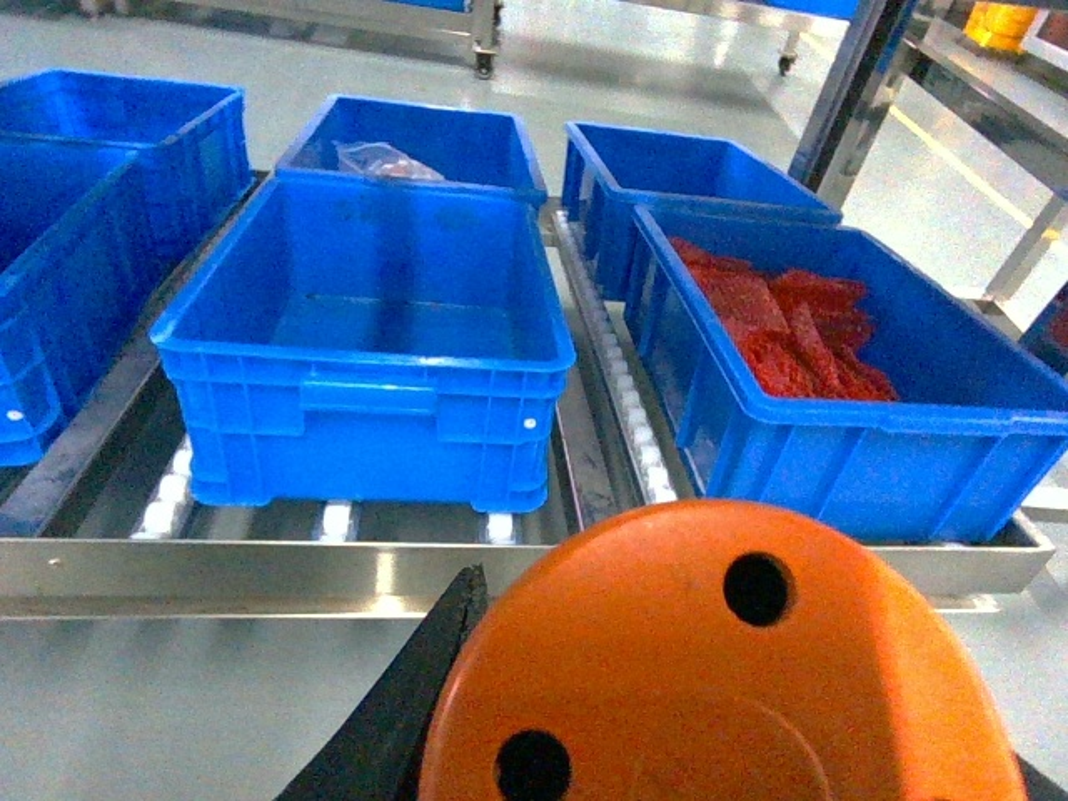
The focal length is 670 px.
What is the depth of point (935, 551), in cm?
64.2
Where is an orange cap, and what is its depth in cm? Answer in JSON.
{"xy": [720, 670], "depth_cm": 6.8}
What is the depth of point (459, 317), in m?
0.907
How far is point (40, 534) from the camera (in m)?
0.512
